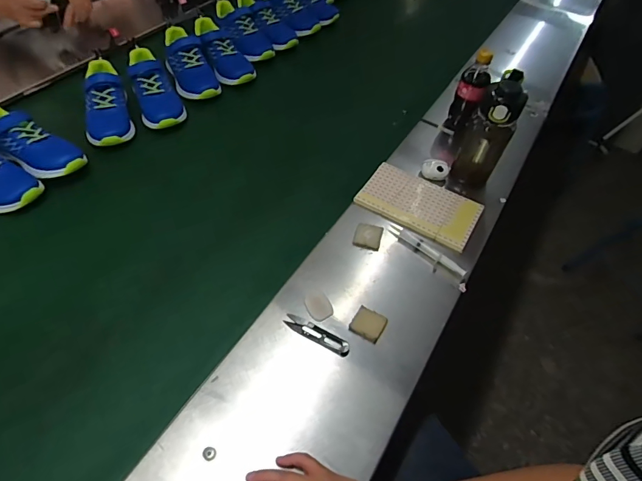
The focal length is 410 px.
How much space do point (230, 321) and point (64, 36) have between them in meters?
1.05

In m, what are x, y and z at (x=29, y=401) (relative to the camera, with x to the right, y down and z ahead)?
(-0.387, 0.213, 0.540)

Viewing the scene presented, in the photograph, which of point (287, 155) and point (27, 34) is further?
point (27, 34)

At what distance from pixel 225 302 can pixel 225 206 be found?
0.19 m

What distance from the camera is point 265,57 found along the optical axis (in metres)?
1.06

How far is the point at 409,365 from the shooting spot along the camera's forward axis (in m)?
0.57

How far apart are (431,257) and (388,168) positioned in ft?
0.72

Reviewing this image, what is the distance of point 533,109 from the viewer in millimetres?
996

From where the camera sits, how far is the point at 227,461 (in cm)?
48.7

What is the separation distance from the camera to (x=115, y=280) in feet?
2.27

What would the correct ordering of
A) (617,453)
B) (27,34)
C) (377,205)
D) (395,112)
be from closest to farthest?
1. (617,453)
2. (377,205)
3. (395,112)
4. (27,34)

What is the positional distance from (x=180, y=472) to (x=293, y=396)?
0.512 ft

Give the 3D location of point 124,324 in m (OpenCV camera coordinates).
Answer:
(-0.296, 0.127, 0.612)

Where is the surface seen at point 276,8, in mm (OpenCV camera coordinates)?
(-125, -649, 1138)

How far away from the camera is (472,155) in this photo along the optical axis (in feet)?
2.52

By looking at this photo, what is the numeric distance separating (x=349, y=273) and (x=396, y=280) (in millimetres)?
76

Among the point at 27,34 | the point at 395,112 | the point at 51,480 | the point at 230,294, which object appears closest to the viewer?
the point at 51,480

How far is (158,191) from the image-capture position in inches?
30.33

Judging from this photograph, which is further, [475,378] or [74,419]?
[475,378]

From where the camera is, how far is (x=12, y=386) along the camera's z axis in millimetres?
555

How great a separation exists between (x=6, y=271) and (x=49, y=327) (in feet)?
0.49

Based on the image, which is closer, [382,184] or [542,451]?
[382,184]

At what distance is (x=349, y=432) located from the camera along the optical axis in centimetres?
51.3
